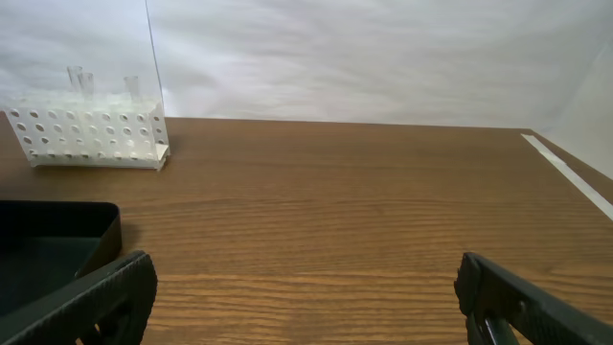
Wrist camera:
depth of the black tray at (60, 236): 13.0 inches
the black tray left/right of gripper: left
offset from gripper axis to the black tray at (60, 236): left: 10.3 inches and down: 5.5 inches
